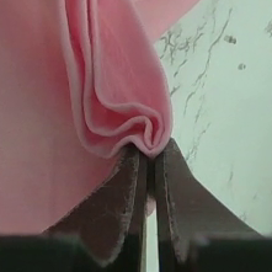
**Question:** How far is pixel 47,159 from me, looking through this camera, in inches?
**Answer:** 7.1 inches.

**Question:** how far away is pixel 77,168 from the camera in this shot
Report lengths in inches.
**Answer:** 7.2 inches.

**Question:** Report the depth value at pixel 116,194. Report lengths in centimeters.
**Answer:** 9.8 centimeters.

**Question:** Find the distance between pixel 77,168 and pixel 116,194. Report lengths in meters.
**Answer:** 0.088 meters.

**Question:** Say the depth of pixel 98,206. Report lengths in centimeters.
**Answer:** 9.2 centimeters.

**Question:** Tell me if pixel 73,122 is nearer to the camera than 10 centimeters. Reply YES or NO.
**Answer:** NO.

